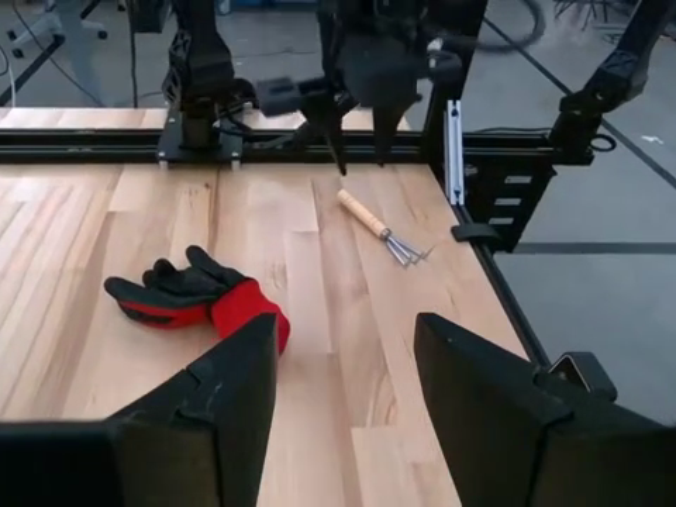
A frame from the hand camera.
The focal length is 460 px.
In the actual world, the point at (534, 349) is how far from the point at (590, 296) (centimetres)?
Around 153.5 cm, point to point.
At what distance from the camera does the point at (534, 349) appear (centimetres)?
It's 49.2 cm away.
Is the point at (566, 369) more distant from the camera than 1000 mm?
no
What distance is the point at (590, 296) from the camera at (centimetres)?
Depth: 181.9 cm.
